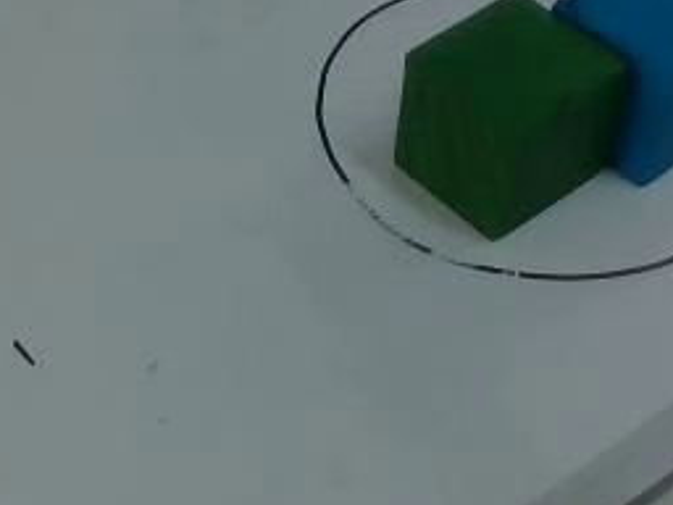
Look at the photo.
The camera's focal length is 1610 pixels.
How far from the camera would you say the green cube at (511,109) is?
Around 50.8 centimetres
How far is the point at (180,472) from me, looking through this camera?
Around 46.6 centimetres
For this image, determine the depth of the point at (240,169).
Around 55.6 centimetres
What's the z-distance of the point at (511,40) from the camera?
Around 52.9 centimetres
camera to the point at (103,419) distance pls
Around 47.9 centimetres
